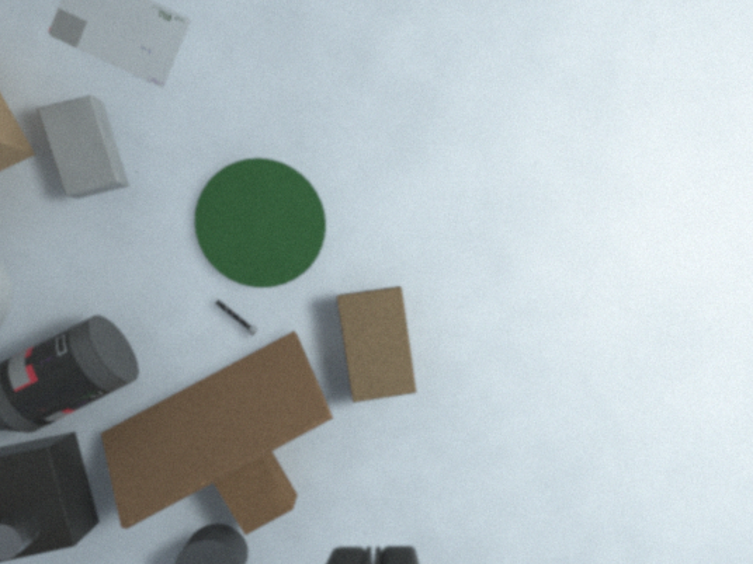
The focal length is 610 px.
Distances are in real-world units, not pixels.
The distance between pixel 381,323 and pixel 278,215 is 4 in.
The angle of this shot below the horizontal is 89°.
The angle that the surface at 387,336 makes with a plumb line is 90°.
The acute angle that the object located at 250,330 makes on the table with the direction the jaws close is 41°.
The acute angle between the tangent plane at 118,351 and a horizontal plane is 90°.
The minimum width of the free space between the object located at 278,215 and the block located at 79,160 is 2 in.
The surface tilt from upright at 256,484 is 90°.
